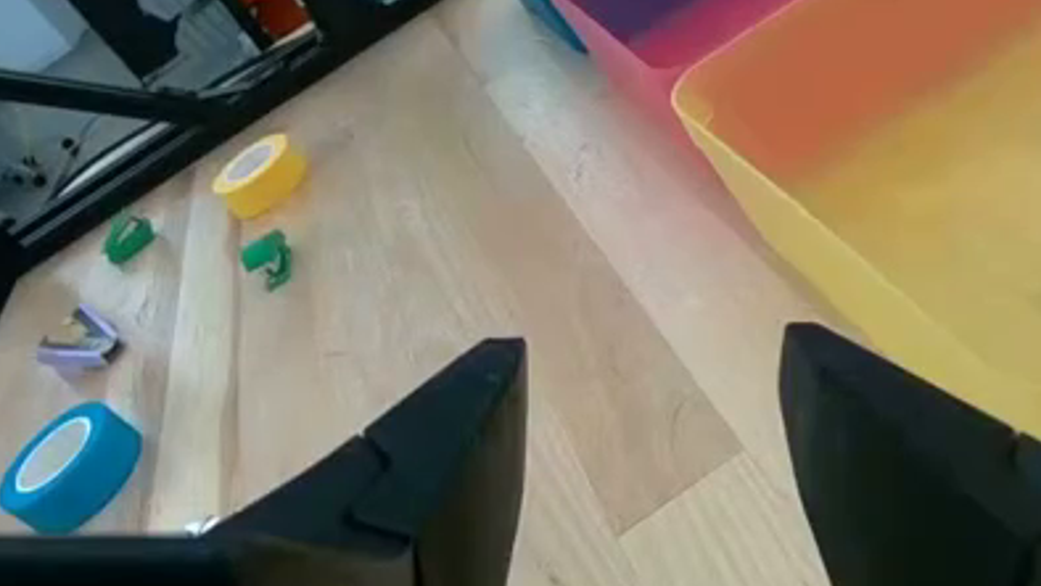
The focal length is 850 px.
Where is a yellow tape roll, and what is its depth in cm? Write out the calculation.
Location: (257, 180)
Endpoints: (227, 203), (293, 150)
Apparent span = sqrt((293 - 227)^2 + (203 - 150)^2) = 85 px
Real span: about 4.3 cm
Distance from the camera = focal length * real span / apparent span = 850 * 4.3 / 85 = 43.0 cm
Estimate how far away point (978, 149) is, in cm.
25.4
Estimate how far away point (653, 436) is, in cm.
23.4
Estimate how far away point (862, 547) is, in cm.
8.2
